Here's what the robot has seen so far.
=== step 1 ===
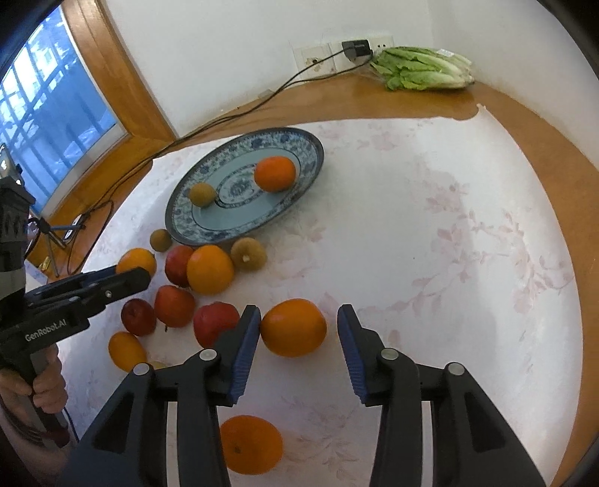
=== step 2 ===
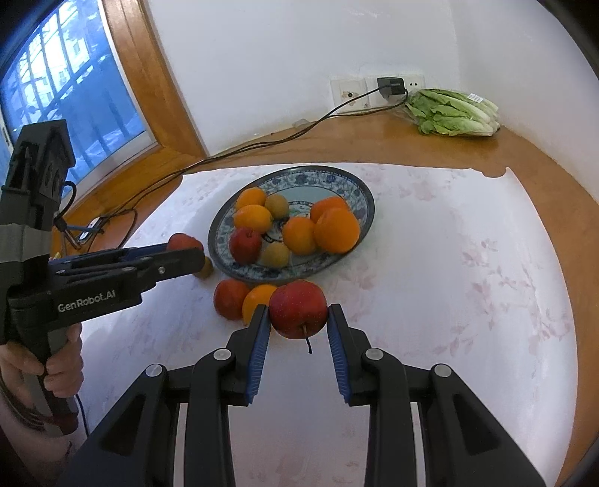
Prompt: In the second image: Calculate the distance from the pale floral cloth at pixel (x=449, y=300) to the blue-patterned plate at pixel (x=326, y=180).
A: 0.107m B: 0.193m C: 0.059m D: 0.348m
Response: B

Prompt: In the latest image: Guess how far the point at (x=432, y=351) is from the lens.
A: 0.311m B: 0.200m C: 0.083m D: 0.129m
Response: D

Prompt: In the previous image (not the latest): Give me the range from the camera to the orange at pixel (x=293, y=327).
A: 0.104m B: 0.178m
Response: A

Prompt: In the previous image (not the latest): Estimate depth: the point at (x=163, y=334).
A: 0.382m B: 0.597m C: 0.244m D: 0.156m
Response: D

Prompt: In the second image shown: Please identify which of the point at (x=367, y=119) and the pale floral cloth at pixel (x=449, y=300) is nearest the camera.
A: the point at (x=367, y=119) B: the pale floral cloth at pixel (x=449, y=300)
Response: B

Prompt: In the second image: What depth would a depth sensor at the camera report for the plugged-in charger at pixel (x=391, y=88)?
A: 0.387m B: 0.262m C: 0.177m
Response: A

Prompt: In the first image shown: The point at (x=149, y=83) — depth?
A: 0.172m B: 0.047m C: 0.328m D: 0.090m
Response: C

